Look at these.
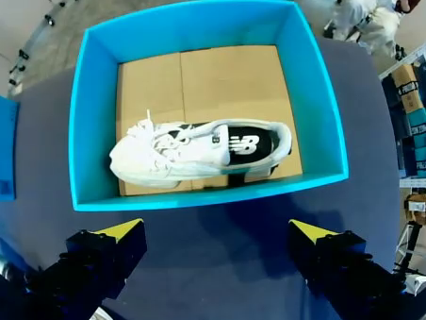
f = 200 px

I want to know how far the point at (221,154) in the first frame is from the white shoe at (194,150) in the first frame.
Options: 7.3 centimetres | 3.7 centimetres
3.7 centimetres
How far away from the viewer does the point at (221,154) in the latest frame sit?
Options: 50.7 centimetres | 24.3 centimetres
24.3 centimetres
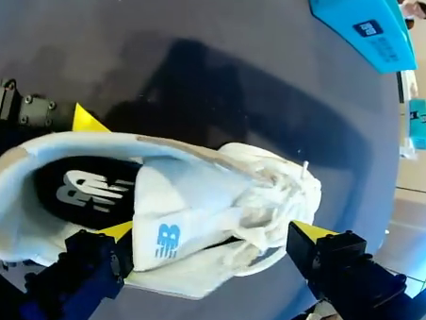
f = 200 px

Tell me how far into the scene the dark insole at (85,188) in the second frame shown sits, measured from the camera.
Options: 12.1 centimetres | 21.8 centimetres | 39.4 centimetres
12.1 centimetres
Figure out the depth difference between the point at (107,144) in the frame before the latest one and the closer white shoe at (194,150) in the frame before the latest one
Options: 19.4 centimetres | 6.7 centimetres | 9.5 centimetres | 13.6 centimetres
6.7 centimetres
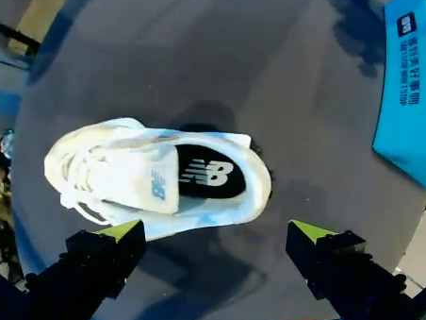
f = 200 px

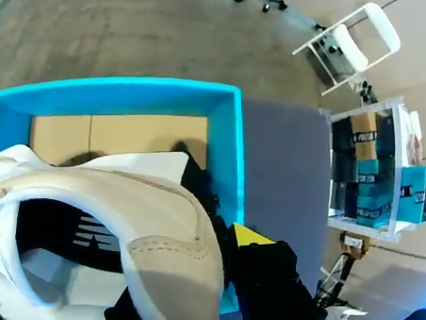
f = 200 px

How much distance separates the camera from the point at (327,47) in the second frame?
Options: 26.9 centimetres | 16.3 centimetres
26.9 centimetres
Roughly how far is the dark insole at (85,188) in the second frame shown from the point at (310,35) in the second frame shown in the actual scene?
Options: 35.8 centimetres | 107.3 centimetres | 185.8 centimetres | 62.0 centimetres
35.8 centimetres
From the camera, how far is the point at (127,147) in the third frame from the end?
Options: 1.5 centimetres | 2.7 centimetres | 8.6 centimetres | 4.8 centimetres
8.6 centimetres
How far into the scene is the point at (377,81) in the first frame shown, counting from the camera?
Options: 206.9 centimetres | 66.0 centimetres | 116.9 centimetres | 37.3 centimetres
37.3 centimetres
